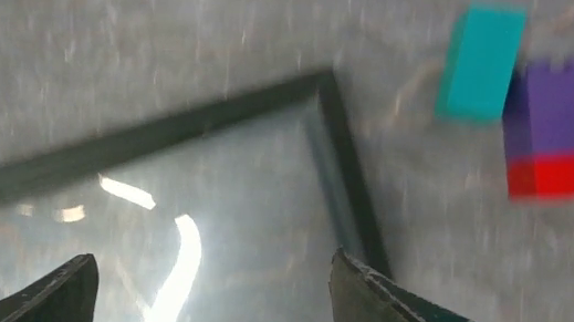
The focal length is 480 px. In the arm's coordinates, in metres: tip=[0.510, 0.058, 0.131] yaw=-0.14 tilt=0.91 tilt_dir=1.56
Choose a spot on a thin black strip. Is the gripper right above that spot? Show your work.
Thin black strip: at (35, 175)
Spot straight below the gripper: (252, 241)
Offset right in the picture ≈ -0.133 m
Offset up in the picture ≈ 0.040 m
Picture right, in the arm's axes = (cos(yaw), sin(yaw)) = (cos(-0.14), sin(-0.14)) = (0.990, -0.140)
Picture up, in the arm's axes = (-sin(yaw), cos(yaw)) = (0.140, 0.990)
Move = offset right × picture right + offset up × picture up = -0.133 × (0.990, -0.140) + 0.040 × (0.140, 0.990) = (-0.126, 0.058) m
Target = tip + move = (0.510, 0.058) + (-0.126, 0.058) = (0.384, 0.116) m
Length of the move = √((-0.126)² + 0.058²) = 0.139 m
Lined up (within 0.02 m)? 0.139 ≥ 0.02, so no
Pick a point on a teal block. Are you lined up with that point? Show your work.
Teal block: at (488, 26)
Spot straight below the gripper: (252, 241)
Offset right in the picture ≈ 0.113 m
Offset up in the picture ≈ 0.102 m
Picture right, in the arm's axes = (cos(yaw), sin(yaw)) = (cos(-0.14), sin(-0.14)) = (0.990, -0.140)
Picture up, in the arm's axes = (-sin(yaw), cos(yaw)) = (0.140, 0.990)
Move = offset right × picture right + offset up × picture up = 0.113 × (0.990, -0.140) + 0.102 × (0.140, 0.990) = (0.126, 0.085) m
Target = tip + move = (0.510, 0.058) + (0.126, 0.085) = (0.636, 0.143) m
Length of the move = √(0.126² + 0.085²) = 0.152 m
Lined up (within 0.02 m)? 0.152 ≥ 0.02, so no
